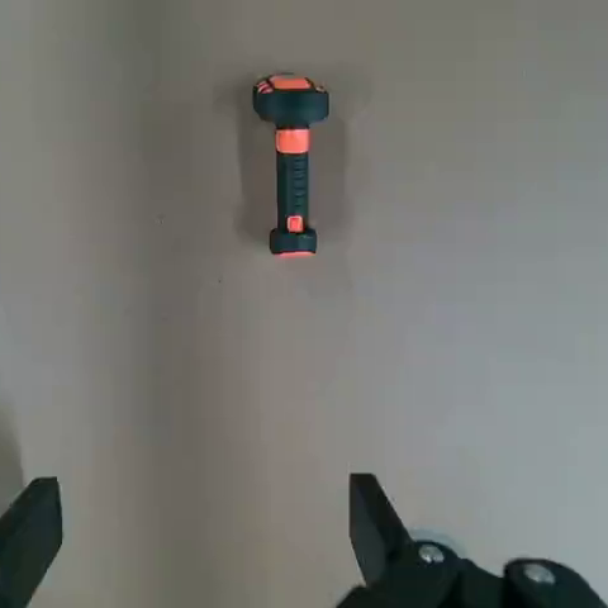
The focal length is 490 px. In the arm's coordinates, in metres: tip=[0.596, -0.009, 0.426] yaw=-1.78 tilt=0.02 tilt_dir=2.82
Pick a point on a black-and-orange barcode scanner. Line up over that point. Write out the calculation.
Black-and-orange barcode scanner: at (291, 101)
Spot straight below the gripper: (230, 305)
Offset right in the image ≈ 0.059 m
Offset up in the image ≈ 0.203 m
Image right, in the arm's axes = (cos(yaw), sin(yaw)) = (cos(-1.78), sin(-1.78)) = (-0.208, -0.978)
Image up, in the arm's axes = (-sin(yaw), cos(yaw)) = (0.978, -0.208)
Move = offset right × image right + offset up × image up = 0.059 × (-0.208, -0.978) + 0.203 × (0.978, -0.208) = (0.186, -0.100) m
Target = tip + move = (0.596, -0.009) + (0.186, -0.100) = (0.782, -0.109) m
Length of the move = √(0.186² + (-0.100)²) = 0.211 m
Already lined up (within 0.02 m)? 0.211 ≥ 0.02, so no
